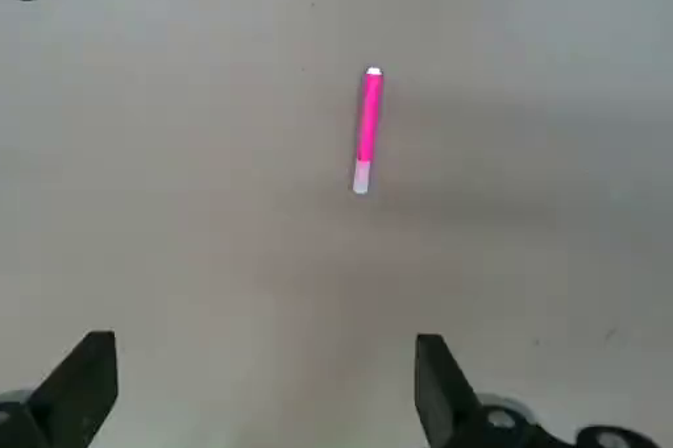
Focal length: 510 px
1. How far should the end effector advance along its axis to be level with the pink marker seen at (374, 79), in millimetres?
379 millimetres
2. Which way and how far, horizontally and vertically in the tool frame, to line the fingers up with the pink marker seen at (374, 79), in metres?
0.081 metres to the right and 0.101 metres up
